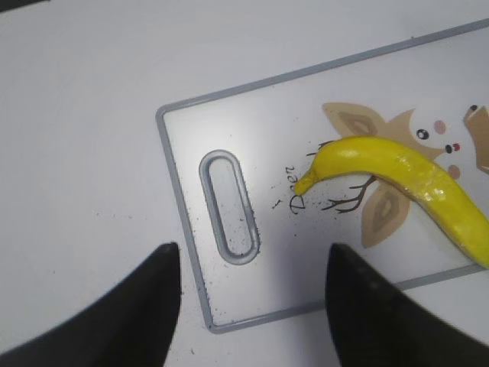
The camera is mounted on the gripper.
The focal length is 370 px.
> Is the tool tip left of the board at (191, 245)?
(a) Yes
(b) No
b
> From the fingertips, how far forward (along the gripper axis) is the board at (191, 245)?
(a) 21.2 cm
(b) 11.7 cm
a
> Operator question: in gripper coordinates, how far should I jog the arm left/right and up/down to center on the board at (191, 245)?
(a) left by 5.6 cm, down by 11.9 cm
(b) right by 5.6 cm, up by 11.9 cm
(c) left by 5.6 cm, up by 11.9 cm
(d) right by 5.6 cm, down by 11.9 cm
a
